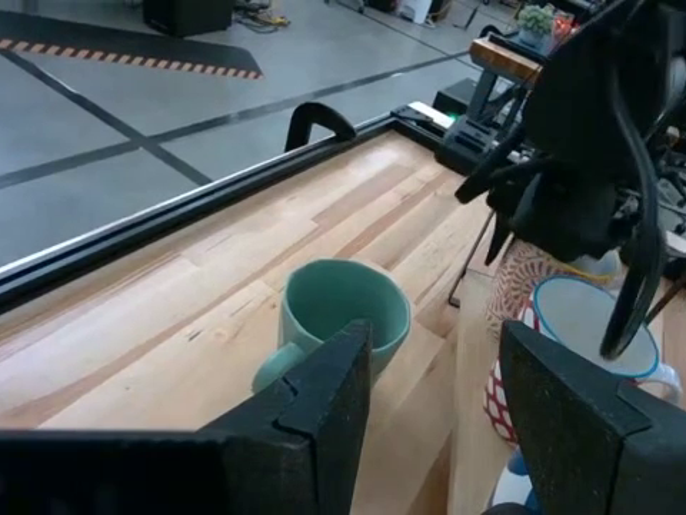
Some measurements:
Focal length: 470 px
- which direction does the teal-green mug at <337, 292> need to be dragged to reach the handle at <665, 376>, right or left?
- Right.
- If the gripper travels 8 centimeters the way it's pointing, do its fingertips pass the point level with the handle at <665, 376>?
- No.
- In the displayed image, does the handle at <665, 376> lie down or up relative to the teal-green mug at <337, 292>?
- Down.
- Moving forward 48 centimeters, would the gripper's fingertips go farther than the teal-green mug at <337, 292>?
- Yes.
